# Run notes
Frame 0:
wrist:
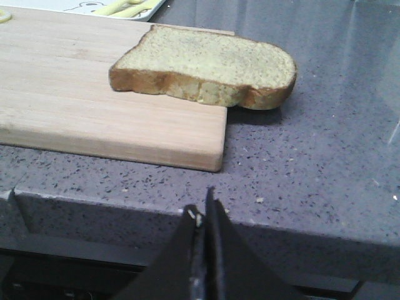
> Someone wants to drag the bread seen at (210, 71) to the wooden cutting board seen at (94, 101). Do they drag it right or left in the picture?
Left
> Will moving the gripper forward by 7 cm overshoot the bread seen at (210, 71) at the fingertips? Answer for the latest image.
No
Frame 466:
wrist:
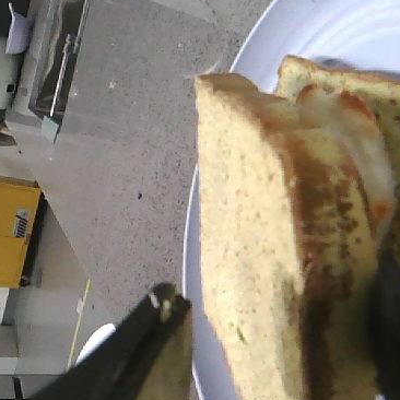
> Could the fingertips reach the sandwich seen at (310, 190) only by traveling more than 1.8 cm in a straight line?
Yes
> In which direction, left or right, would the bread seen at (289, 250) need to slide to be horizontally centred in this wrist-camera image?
Left
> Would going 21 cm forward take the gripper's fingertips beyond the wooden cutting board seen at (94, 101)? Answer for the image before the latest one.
Yes
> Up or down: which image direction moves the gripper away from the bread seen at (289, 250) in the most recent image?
Down
